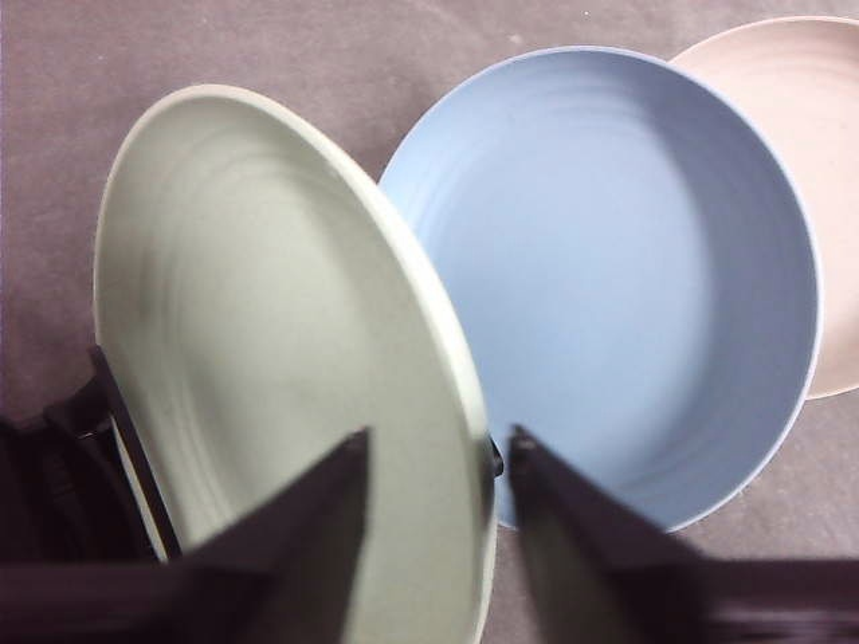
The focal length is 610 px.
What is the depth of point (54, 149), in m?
0.327
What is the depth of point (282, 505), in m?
0.095
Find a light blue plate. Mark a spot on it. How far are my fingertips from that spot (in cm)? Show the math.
Where the fingertips would meet: at (439, 445), depth ~ 13.3 cm
Light blue plate: at (612, 228), depth ~ 25.0 cm
Forward = object depth - fingertip depth = 25.0 - 13.3 = 11.7 cm
Right of the fingertips ~ 7.1 cm
Down from the fingertips ~ -6.5 cm
Total distance = sqrt(forward**2 + right**2 + down**2) = sqrt(11.7**2 + 7.1**2 + (-6.5)**2) = 15.2 cm
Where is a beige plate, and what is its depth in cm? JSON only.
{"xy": [788, 70], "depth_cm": 32.2}
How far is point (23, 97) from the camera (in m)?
0.333
